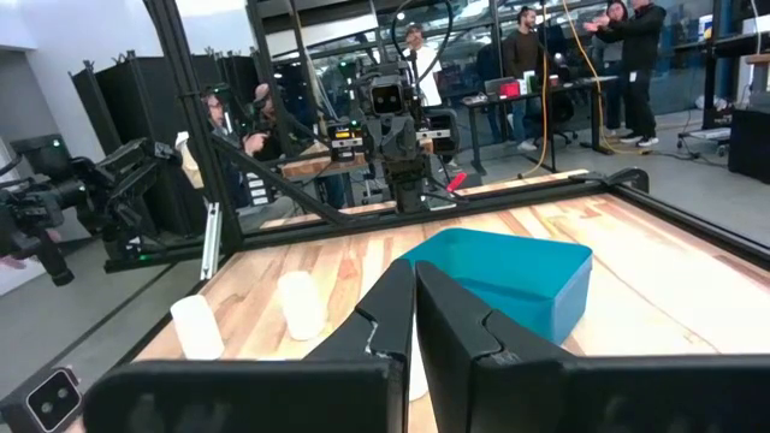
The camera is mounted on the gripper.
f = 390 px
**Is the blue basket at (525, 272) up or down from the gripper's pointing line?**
Move down.

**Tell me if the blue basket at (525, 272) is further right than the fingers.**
yes

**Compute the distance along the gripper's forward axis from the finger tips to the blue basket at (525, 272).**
The blue basket at (525, 272) is 30.7cm ahead.

